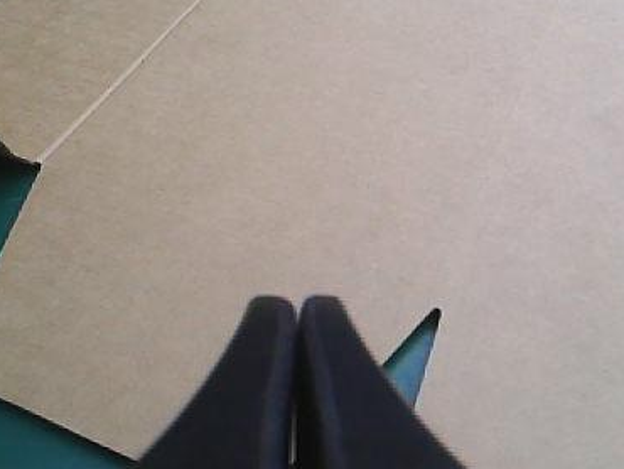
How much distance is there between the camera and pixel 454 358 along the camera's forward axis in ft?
1.029

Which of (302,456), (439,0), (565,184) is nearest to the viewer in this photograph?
(302,456)

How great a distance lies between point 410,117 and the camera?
39.3 cm

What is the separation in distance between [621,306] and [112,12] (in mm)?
279

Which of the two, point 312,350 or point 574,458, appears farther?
point 574,458

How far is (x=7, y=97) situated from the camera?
1.232 ft

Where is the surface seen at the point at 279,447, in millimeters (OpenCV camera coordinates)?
(-3, 21, 84)

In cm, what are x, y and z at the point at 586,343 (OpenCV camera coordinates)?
(10.2, 4.0, 32.3)

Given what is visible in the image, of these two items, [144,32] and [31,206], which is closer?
[31,206]

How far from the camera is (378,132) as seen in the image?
0.386 meters

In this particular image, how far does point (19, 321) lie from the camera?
0.305 meters

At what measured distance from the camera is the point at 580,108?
16.10 inches

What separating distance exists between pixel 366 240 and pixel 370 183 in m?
0.032

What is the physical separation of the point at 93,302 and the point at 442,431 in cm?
13.3

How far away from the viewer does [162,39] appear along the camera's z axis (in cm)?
41.2

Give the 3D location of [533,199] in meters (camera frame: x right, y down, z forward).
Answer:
(0.096, -0.015, 0.367)

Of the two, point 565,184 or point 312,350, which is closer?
point 312,350

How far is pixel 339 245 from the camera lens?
341mm

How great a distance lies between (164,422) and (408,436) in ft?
0.701

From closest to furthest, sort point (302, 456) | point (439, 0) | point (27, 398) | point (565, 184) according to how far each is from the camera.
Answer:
1. point (302, 456)
2. point (27, 398)
3. point (565, 184)
4. point (439, 0)

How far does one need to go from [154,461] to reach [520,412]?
0.243 meters

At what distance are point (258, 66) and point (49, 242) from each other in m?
0.140

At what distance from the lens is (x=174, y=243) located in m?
0.333
